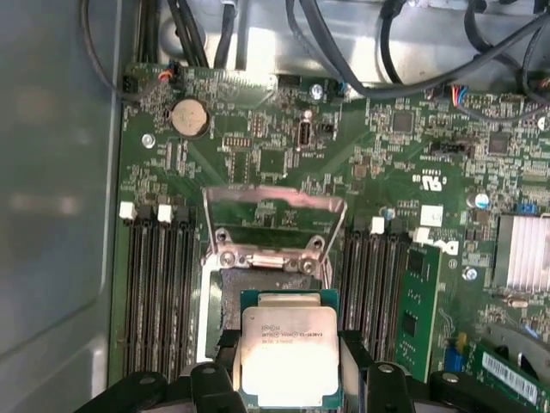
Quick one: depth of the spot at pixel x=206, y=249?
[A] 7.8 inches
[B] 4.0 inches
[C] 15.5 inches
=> [A]
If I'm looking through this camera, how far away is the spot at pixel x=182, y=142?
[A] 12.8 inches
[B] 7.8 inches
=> [B]
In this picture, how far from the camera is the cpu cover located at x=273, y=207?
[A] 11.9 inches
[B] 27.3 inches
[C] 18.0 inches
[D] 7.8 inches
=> [D]
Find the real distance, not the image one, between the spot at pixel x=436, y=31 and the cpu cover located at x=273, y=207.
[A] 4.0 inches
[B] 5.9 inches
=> [B]
